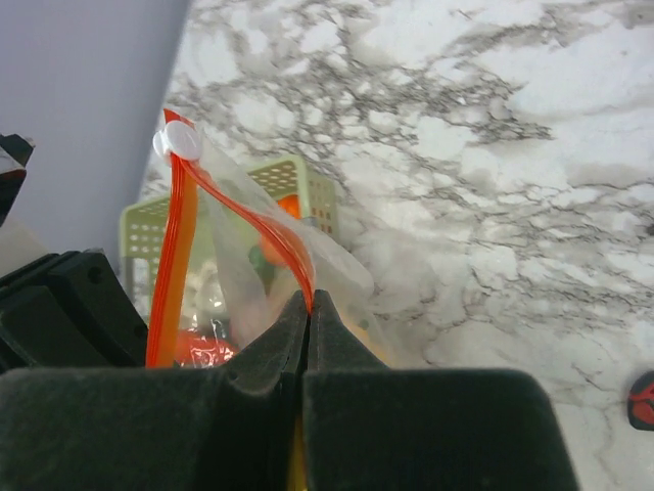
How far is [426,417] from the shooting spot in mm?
31

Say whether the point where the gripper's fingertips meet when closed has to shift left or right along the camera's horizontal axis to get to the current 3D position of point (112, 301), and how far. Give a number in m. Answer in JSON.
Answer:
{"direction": "left", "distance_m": 0.089}

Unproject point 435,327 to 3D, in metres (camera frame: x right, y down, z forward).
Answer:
(0.102, 0.077, 0.385)

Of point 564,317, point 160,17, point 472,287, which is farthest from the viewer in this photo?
point 160,17

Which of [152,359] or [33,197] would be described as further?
[33,197]

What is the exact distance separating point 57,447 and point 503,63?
1.404 feet

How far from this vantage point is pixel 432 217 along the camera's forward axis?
1.293 feet

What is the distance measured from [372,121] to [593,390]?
0.323 m

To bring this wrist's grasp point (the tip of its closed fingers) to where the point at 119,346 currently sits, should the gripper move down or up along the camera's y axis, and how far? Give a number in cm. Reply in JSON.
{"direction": "down", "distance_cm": 2.2}

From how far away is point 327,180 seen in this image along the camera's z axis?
17.29 inches

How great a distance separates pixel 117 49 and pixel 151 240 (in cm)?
30.7

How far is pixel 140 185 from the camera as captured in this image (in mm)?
693

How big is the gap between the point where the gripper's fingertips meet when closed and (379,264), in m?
0.277

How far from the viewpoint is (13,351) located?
14.0 centimetres

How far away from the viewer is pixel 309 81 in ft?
1.589

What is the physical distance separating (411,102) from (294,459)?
40.6 centimetres

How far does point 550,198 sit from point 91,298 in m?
0.344

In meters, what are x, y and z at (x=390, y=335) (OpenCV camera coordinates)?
(0.062, 0.089, 0.407)

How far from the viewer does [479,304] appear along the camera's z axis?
1.199 ft

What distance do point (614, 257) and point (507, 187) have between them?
0.332 ft

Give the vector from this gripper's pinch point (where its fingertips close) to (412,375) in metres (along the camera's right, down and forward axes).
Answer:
(0.013, -0.009, -0.115)

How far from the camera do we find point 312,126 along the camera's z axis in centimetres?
47.7

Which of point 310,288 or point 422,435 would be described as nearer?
point 422,435

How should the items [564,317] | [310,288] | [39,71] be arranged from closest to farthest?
[310,288] < [564,317] < [39,71]

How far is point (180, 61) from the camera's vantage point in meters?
0.616

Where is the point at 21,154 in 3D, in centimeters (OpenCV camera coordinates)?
(-11.4, -3.4, 14.7)

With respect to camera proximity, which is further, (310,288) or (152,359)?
(152,359)
